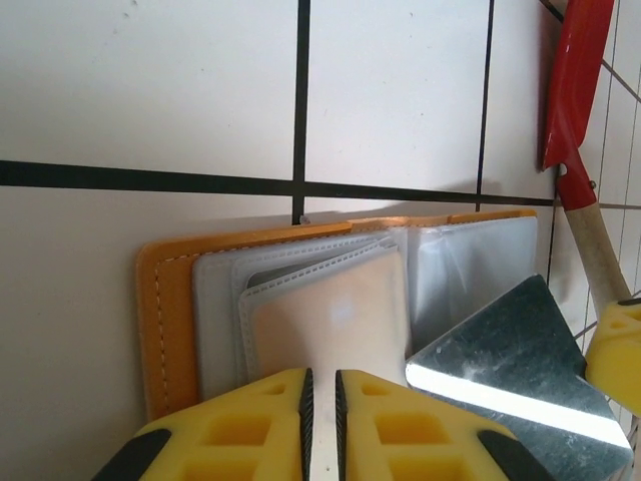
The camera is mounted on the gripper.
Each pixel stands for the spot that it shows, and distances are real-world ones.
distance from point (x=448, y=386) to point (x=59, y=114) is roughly 124 mm
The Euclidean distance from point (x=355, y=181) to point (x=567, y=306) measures 236 mm.
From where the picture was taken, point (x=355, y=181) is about 116 mm away.
